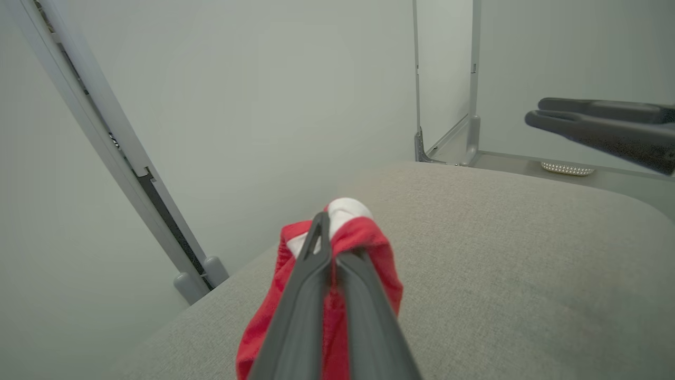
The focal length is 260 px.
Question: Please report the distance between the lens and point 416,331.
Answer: 26.4 centimetres

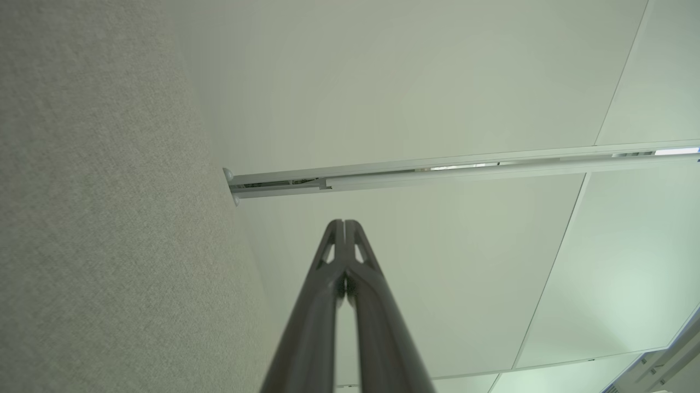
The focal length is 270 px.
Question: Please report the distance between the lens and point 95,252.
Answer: 15.8 centimetres

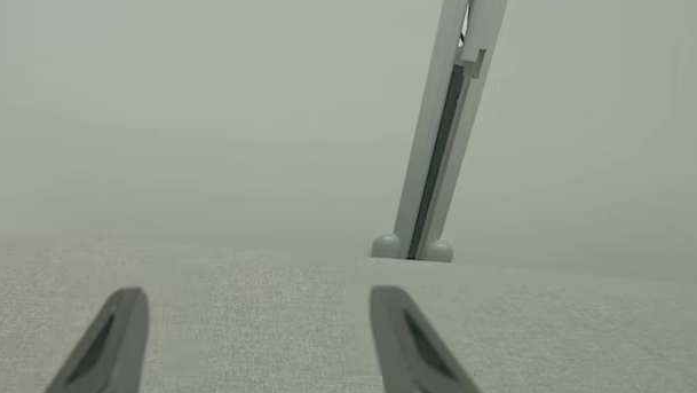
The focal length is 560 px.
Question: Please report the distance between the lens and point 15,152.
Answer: 71.1 centimetres

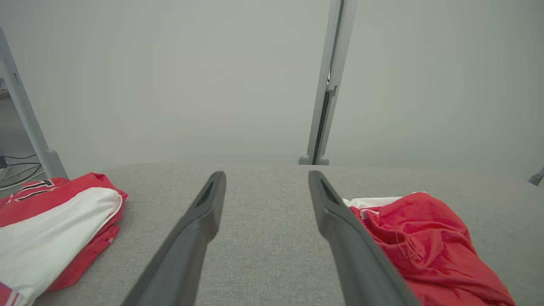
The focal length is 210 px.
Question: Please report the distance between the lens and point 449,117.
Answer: 75.2 centimetres

